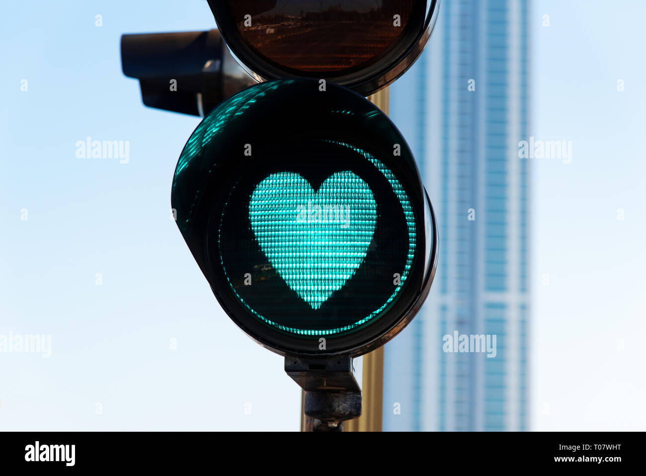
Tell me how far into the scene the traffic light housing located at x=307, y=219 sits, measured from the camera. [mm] Roughly 1088 millimeters
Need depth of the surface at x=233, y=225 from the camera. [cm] Roughly 111.8 centimeters
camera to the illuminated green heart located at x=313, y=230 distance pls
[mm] Roughly 1084 millimeters
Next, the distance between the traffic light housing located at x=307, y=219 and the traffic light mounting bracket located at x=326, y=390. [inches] Roughly 7.2 inches
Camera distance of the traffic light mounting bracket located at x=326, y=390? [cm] Roughly 111.3 centimeters
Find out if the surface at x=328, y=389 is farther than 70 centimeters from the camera Yep
